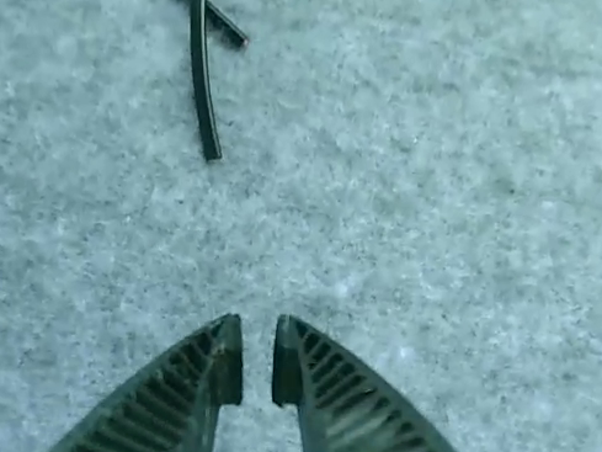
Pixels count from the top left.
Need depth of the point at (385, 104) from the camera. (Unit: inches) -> It's 6.1 inches away.
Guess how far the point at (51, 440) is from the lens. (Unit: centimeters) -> Roughly 13.0 centimeters.
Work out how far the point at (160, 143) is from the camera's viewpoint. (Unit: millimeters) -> 147 millimeters or so.
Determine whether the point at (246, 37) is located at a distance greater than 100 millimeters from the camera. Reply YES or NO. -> YES
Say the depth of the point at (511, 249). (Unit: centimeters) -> Its depth is about 15.0 centimeters.
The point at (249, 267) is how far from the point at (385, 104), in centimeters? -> 5.9 centimeters
